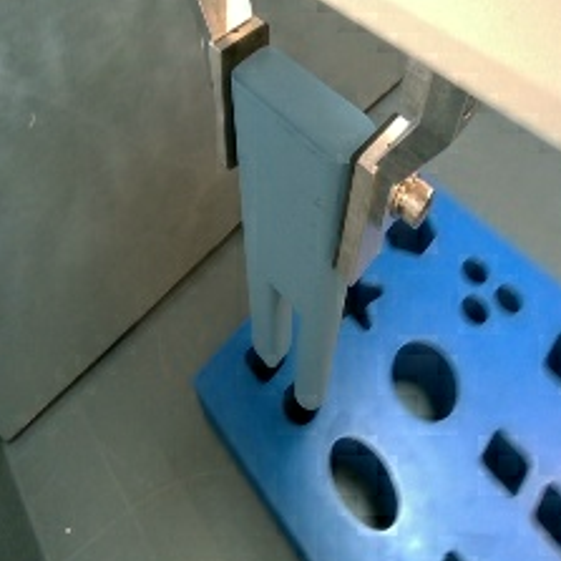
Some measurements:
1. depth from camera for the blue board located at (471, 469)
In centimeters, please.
23.6 cm
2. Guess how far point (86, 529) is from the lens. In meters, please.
0.265 m
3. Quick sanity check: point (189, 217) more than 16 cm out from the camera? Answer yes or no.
yes
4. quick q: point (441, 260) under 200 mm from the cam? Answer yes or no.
no
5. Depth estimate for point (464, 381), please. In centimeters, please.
26.0 cm
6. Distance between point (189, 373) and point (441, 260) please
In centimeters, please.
20.7 cm
